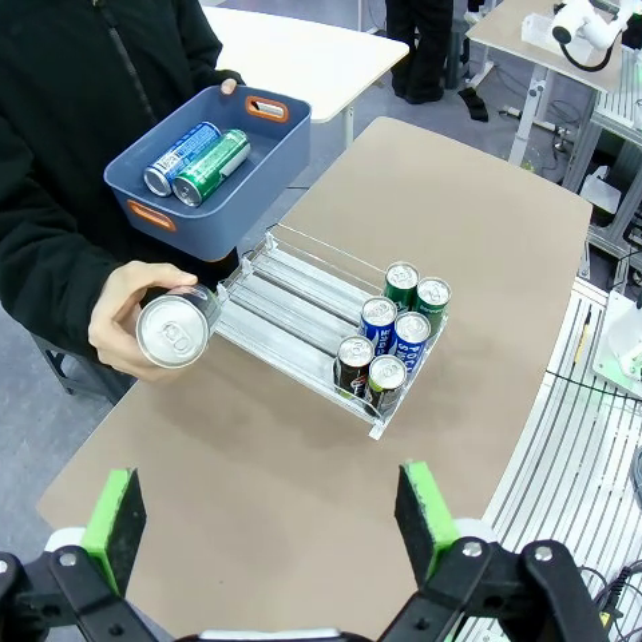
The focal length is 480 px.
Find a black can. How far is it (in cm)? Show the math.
Location: (356, 353)
Edge pixels: (334, 362), (368, 370)
Size in the image = sqrt((368 - 334)^2 + (370 - 362)^2) = 35 px
True size: about 4.9 cm
Depth = focal length * true size / size in the image = 480 * 4.9 / 35 = 67.2 cm
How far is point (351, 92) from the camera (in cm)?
124.3
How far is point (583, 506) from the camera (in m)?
0.728
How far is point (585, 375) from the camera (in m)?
0.871
